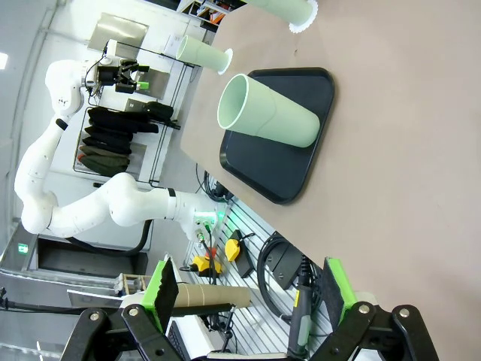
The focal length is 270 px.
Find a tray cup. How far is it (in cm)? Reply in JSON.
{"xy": [267, 113], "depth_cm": 36.8}
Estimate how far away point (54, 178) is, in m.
2.978
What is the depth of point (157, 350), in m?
0.076
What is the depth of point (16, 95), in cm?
217.0
